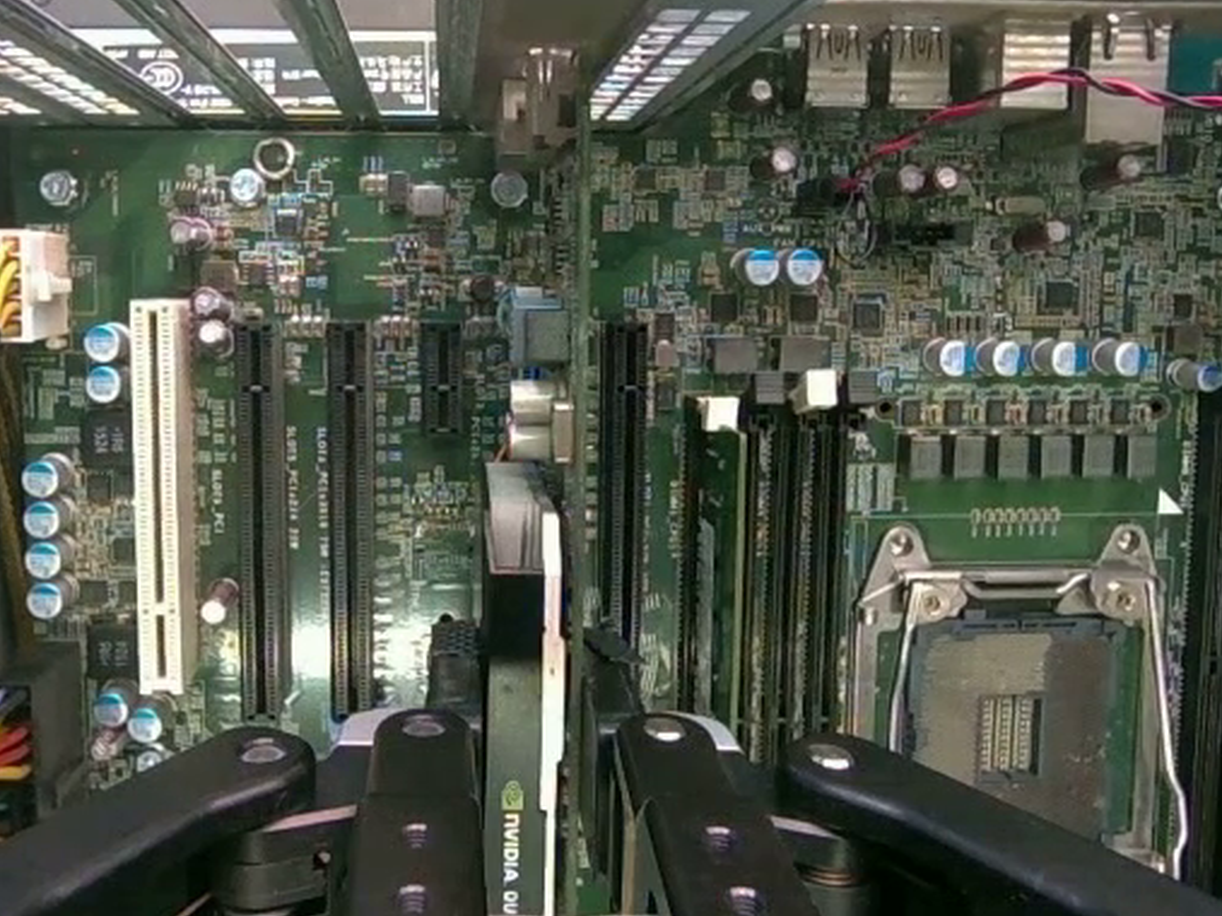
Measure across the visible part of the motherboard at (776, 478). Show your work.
True span: about 27.2 cm
Edge pixels: (30, 455), (1194, 491)
Apparent span = sqrt((1194 - 30)^2 + (491 - 455)^2) = 1165 px
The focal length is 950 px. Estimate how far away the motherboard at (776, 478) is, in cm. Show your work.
Depth = focal length * true span / apparent span = 950 * 27.2 / 1165 = 22.2 cm
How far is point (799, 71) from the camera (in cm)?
20.2
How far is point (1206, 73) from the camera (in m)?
0.212
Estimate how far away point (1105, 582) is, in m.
0.224
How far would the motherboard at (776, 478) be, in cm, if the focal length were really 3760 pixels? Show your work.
Depth = focal length * true span / apparent span = 3760 * 27.2 / 1165 = 87.8 cm
